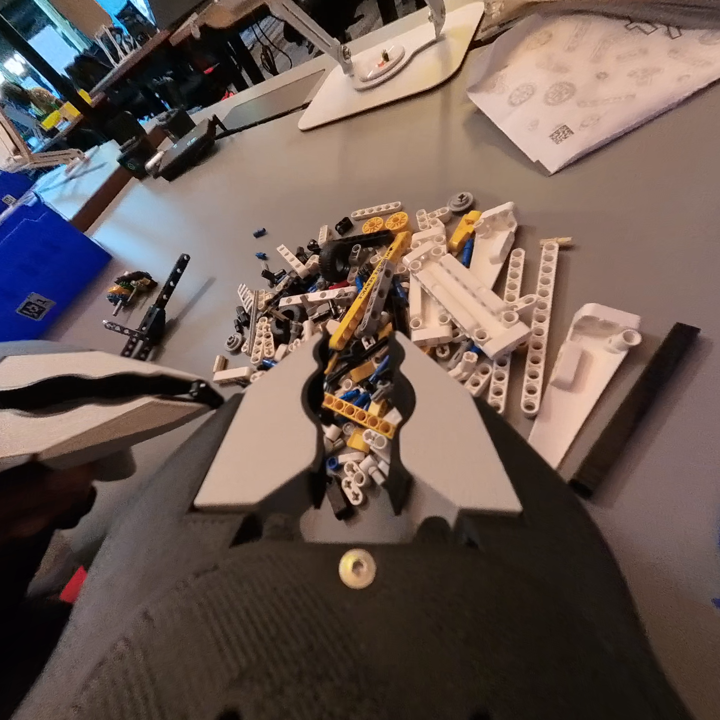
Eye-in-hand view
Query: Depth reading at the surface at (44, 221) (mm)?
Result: 441 millimeters
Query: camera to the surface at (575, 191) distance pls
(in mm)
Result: 191 millimeters
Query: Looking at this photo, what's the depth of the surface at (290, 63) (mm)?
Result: 2514 millimeters
